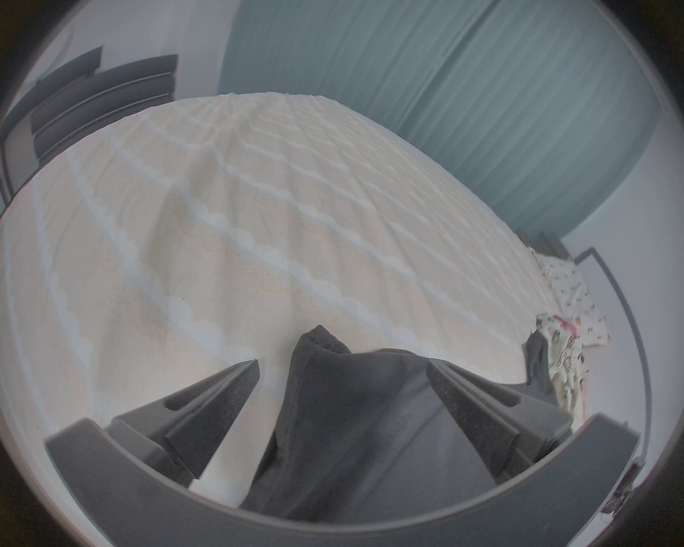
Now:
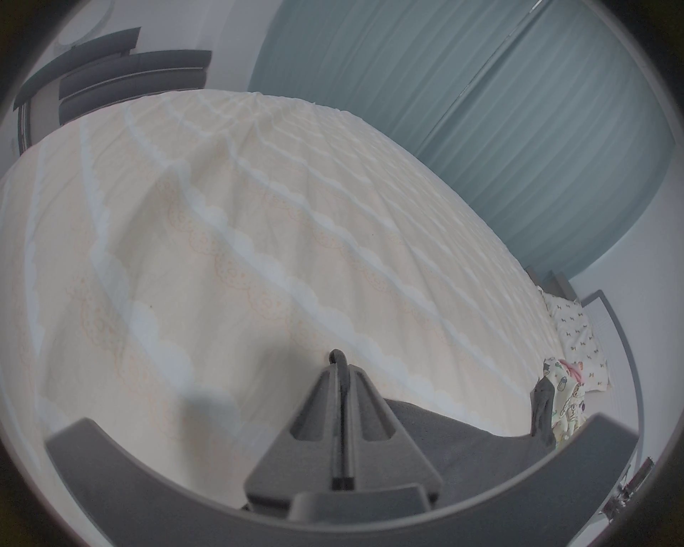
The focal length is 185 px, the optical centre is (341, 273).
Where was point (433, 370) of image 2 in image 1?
[414, 323]
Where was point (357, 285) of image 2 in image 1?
[341, 259]
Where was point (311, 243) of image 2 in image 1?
[299, 230]
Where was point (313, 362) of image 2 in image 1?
[312, 320]
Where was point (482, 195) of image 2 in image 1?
[466, 163]
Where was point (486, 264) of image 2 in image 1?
[469, 230]
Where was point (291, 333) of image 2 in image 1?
[293, 301]
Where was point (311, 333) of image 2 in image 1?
[308, 299]
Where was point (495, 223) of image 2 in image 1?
[482, 189]
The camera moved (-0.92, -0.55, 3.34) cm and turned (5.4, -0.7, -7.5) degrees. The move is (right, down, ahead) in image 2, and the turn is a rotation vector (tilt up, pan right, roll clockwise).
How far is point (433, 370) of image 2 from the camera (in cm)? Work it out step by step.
Match in image 1: (414, 323)
Lens distortion: too large to triangulate
Depth: about 13.2 cm
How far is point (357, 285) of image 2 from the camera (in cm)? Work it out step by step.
Match in image 1: (341, 259)
Lens distortion: small
Without the rotation = (341, 259) rotated by (-5.4, 0.7, 7.5) degrees = (344, 277)
Shift in x = 344 - 357 = -13 px
Pixels from centre = 344 - 341 = 3 px
Depth = (focal length * move right - pixels from centre * move ahead) / shift = (185 * (-0.92) - 3 * 3.34) / (-13) = (-170.2 - 10.02) / (-13) = -180.22 / (-13) = 13.9 cm
